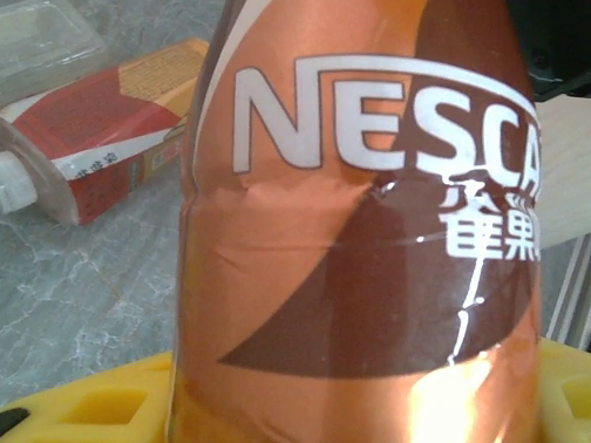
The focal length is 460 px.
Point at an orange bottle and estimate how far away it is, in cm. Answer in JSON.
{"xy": [359, 297], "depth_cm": 4.5}
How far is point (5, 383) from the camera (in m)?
0.236
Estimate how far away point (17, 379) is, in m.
0.239
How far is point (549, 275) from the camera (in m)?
0.486
